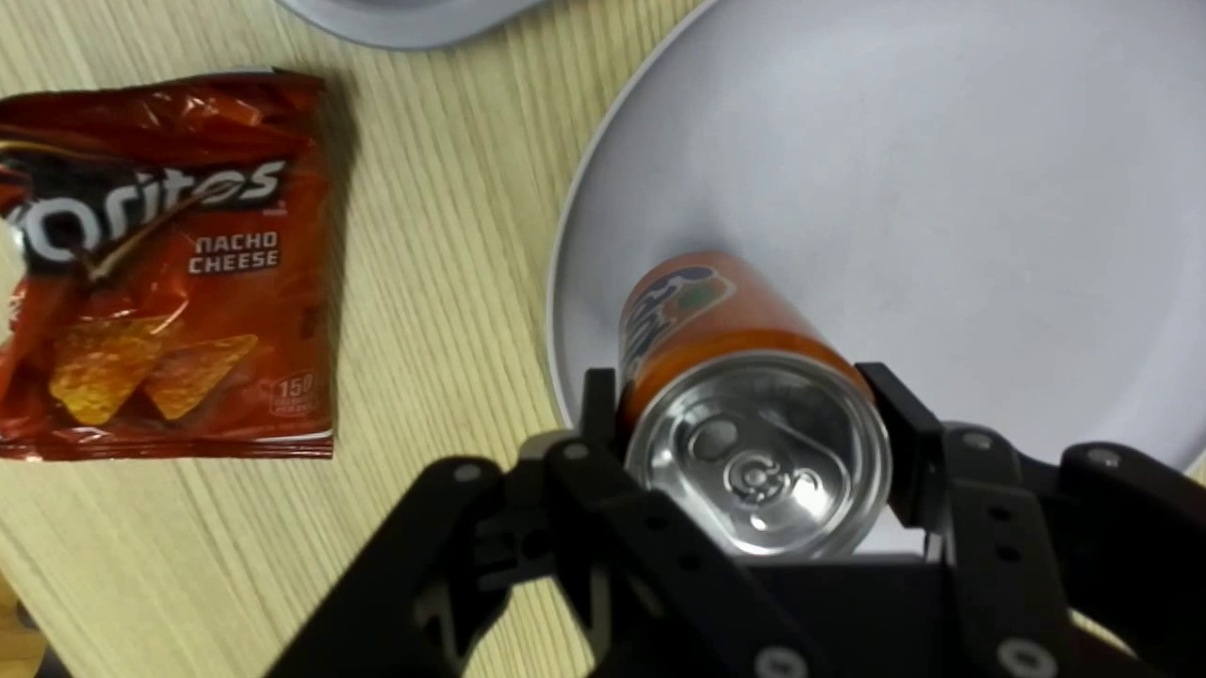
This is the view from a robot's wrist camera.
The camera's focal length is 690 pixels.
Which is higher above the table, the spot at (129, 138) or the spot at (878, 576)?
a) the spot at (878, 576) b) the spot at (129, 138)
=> a) the spot at (878, 576)
